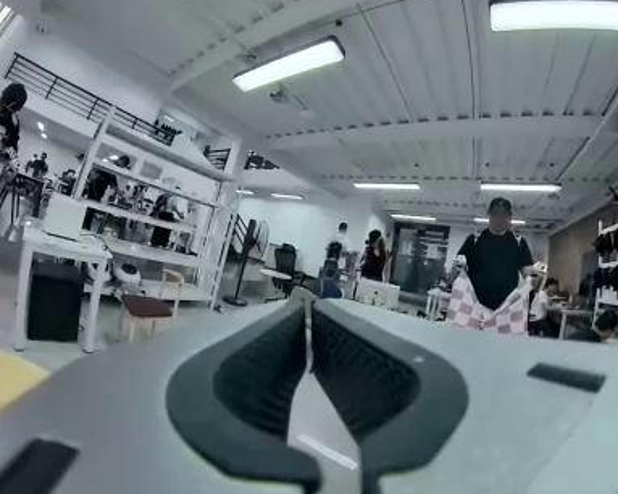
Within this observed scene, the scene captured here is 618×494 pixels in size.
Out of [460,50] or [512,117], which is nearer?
[460,50]

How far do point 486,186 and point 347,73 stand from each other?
2817mm

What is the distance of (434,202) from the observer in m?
4.81

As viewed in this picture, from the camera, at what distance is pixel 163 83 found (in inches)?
97.87

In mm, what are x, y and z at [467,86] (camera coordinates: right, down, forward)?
(1611, -1492, 1806)

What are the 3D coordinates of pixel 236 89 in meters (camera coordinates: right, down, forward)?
(-0.978, -2.036, 2.670)

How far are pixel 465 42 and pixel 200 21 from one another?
7.939 feet

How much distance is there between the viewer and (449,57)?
1.51 m

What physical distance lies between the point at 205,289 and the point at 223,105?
2841 mm

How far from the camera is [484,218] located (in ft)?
14.68

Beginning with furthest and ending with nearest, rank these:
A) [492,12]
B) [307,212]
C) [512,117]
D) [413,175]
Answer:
[307,212] > [413,175] > [512,117] > [492,12]

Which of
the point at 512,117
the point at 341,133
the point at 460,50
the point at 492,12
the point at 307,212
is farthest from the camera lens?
the point at 307,212

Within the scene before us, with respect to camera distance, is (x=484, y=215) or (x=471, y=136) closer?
(x=471, y=136)

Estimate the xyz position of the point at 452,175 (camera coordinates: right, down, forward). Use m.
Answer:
(2.716, -1.228, 4.045)

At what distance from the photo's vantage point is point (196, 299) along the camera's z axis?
122.98 inches

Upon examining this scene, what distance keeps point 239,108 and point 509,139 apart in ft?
12.84

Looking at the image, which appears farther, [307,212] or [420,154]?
[307,212]

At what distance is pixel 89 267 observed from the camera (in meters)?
2.13

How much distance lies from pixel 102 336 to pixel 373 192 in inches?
189.68

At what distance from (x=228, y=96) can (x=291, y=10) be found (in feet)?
6.24

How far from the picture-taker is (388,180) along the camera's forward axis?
4.74 meters

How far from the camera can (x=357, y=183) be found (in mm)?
4608

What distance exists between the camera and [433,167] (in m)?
3.90
